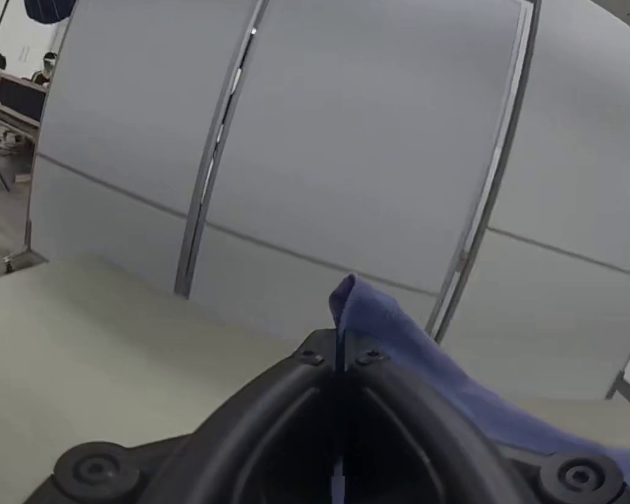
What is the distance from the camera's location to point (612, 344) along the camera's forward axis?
1.29 metres

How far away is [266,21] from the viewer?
1.08m

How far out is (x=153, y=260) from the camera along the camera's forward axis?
4.437 ft

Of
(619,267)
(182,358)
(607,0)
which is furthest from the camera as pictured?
(607,0)

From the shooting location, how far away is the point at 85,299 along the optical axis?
0.77 m

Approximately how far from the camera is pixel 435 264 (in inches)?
49.59

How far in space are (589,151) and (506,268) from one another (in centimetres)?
61.0

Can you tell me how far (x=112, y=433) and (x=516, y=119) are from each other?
148.1 cm

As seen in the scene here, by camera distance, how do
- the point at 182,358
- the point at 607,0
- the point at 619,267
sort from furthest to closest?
1. the point at 607,0
2. the point at 619,267
3. the point at 182,358

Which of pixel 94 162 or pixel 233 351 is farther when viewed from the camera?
pixel 94 162

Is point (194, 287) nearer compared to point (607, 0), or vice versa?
point (194, 287)

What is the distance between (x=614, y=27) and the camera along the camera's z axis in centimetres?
90.7

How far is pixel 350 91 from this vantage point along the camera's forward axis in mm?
1129

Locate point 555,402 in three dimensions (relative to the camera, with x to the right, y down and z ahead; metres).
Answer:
(0.767, 0.543, 0.914)

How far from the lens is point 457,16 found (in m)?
1.01

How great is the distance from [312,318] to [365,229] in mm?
407

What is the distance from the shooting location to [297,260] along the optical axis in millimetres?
1301

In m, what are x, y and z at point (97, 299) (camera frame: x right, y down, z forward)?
(-0.563, 0.145, 0.797)

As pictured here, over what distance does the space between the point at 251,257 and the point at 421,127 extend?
0.80 metres

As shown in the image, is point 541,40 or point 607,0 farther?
point 607,0

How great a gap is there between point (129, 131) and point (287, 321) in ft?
3.25

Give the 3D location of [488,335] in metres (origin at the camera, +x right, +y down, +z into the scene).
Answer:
(0.697, 0.368, 1.300)

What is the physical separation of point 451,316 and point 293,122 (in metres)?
0.96
